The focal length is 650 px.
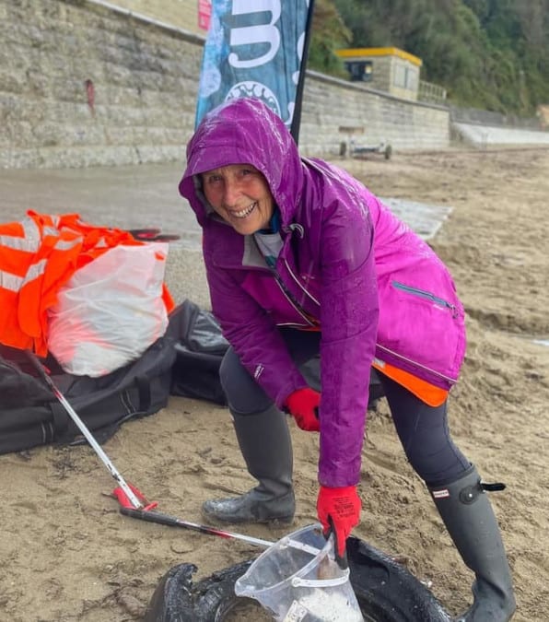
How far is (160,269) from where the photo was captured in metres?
3.19

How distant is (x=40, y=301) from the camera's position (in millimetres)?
2887

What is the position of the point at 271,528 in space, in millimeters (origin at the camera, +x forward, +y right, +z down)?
(2408, -12, 810)

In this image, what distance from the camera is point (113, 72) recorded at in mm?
12109

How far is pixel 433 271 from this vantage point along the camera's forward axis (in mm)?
1960

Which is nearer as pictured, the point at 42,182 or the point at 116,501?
the point at 116,501

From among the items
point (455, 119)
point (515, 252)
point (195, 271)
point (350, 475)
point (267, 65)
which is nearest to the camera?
point (350, 475)

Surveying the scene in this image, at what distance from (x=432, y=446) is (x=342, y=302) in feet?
1.73

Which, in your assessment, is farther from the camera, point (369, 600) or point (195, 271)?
point (195, 271)

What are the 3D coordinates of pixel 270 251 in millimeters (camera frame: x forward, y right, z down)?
(1847, -12, -171)

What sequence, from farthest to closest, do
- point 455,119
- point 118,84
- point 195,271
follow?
1. point 455,119
2. point 118,84
3. point 195,271

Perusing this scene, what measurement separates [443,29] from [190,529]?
69.1 m

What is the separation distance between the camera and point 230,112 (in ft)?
5.56

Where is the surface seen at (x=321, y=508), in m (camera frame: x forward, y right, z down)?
(1.78, 0.13, 0.54)

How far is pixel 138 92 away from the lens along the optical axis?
1280 centimetres

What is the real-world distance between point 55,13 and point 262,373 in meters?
10.7

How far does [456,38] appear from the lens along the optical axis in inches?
2507

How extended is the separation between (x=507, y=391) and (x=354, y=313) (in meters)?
2.34

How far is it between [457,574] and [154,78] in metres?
13.0

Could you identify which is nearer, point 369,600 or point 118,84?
point 369,600

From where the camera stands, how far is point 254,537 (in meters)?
2.36

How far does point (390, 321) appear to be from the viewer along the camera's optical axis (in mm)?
1823

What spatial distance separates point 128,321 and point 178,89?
12.3m
